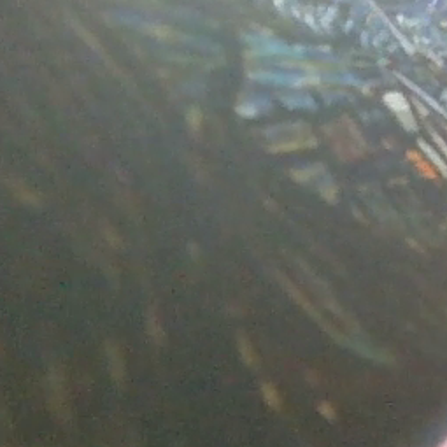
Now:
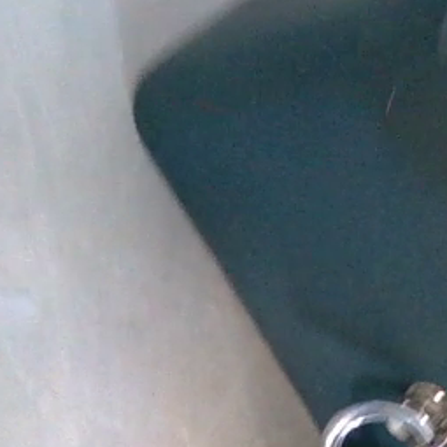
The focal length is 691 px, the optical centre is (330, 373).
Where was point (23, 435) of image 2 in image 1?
out of view
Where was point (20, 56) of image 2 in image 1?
out of view
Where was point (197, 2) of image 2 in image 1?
out of view
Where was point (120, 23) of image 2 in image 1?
out of view
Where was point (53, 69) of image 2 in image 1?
out of view
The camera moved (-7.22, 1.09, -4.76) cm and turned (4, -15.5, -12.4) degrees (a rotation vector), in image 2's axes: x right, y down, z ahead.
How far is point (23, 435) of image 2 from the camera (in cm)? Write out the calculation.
Match in image 1: out of view, so can't triangulate
Depth by eye ≈ 12.5 cm
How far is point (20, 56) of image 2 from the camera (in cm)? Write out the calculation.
Match in image 1: out of view, so can't triangulate
Depth by eye ≈ 11.8 cm
